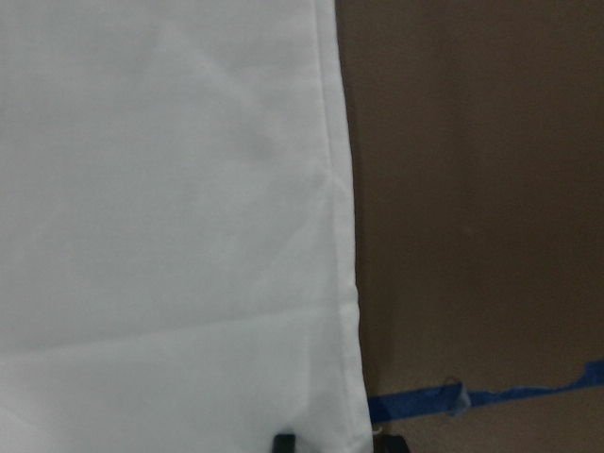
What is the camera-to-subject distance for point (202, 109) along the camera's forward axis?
129mm

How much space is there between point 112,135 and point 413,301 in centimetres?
10.7

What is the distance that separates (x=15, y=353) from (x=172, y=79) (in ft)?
0.310

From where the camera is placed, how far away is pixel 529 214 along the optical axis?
0.146 m

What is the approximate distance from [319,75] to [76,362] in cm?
11.5

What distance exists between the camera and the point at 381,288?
0.467ft

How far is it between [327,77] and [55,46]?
3.06 inches

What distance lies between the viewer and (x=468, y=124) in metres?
0.139

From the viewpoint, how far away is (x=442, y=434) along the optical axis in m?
0.152

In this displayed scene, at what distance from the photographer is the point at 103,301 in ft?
0.433

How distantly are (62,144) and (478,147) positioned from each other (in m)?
0.127

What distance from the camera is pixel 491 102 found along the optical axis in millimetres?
139

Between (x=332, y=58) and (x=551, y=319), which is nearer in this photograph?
(x=332, y=58)

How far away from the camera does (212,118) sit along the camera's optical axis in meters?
0.129

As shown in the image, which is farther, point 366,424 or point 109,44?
point 366,424

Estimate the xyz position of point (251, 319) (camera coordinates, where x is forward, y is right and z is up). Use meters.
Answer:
(0.139, -0.016, -0.030)

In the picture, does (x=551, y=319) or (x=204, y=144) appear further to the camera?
(x=551, y=319)

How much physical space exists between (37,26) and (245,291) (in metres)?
0.095

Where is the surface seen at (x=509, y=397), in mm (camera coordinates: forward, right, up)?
(154, 73, -61)

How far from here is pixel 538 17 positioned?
138mm

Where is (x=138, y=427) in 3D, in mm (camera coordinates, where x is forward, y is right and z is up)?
(138, -52, -64)
